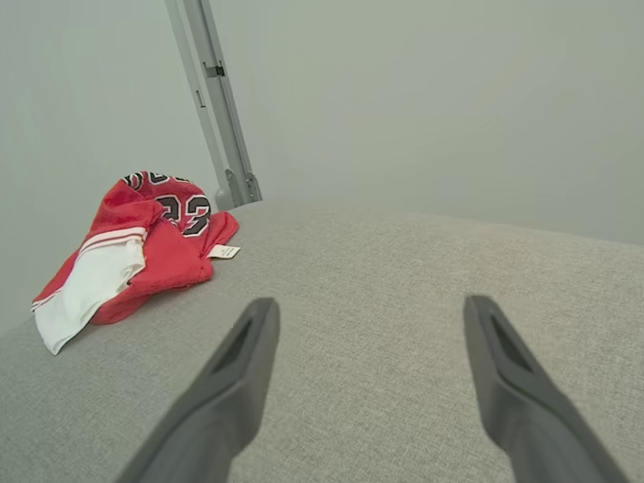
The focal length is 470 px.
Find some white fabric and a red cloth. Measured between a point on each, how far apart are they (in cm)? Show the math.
White fabric: at (108, 263), depth ≈ 47.0 cm
Red cloth: at (153, 206), depth ≈ 50.5 cm
Offset across the image ≈ 7.0 cm
Depth offset = 50.5 − 47.0 = 3.5 cm
Total distance = √(offset across the image² + depth offset²) = √(7.0² + 3.5²) = 7.8 cm
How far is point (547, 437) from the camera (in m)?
0.07
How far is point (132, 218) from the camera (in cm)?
49.5
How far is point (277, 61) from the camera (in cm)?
97.5
